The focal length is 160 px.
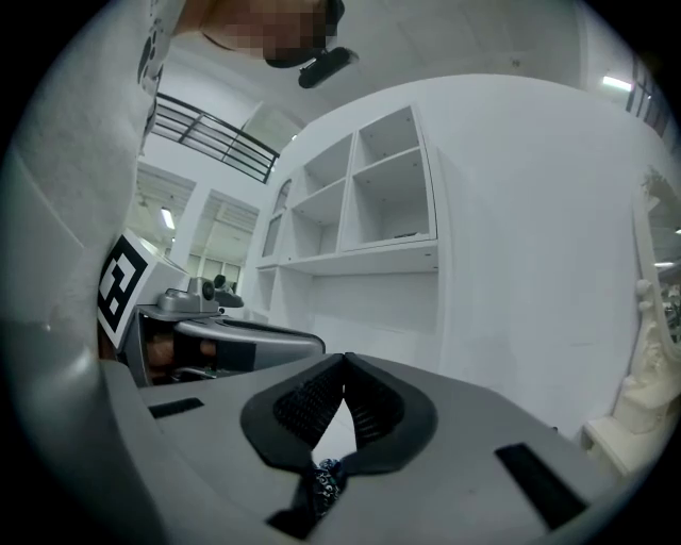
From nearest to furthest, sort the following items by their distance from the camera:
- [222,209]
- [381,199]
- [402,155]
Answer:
1. [402,155]
2. [381,199]
3. [222,209]

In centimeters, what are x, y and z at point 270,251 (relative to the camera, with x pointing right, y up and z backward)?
(-43.2, 12.2, -89.3)

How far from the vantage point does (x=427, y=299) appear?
0.563 meters

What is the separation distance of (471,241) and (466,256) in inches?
2.41

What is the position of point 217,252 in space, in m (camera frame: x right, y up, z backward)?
(-3.353, 0.522, -3.604)

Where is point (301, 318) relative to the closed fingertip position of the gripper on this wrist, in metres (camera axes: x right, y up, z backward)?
(-0.242, -0.218, -0.797)

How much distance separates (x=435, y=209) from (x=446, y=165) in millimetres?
485

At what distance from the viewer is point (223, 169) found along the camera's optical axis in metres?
1.945

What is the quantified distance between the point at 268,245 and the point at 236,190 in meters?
2.088

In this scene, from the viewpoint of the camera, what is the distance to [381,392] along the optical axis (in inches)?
2.71

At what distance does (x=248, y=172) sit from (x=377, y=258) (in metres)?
3.072

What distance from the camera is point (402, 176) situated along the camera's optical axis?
0.545 meters

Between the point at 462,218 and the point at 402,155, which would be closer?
the point at 402,155

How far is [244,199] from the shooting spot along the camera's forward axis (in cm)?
223.4

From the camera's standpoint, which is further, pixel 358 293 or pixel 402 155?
pixel 358 293

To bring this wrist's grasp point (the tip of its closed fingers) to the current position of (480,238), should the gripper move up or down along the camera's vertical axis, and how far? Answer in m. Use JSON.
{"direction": "up", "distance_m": 0.175}

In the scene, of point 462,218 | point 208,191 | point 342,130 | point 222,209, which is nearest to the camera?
point 462,218

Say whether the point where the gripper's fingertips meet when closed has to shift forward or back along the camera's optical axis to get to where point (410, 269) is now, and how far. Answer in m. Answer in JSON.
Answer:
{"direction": "forward", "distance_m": 0.460}

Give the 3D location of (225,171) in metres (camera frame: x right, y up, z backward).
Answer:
(-1.893, 1.599, -1.963)

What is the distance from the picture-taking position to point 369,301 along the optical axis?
0.715 metres

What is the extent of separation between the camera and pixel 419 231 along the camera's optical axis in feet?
2.012

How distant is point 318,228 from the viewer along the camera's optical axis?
3.342 feet

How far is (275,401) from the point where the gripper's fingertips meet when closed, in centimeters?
6.0

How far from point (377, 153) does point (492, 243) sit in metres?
0.710

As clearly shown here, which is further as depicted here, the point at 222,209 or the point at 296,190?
the point at 222,209

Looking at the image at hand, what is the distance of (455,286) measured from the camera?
1.662 ft

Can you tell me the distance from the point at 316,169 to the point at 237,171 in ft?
7.202
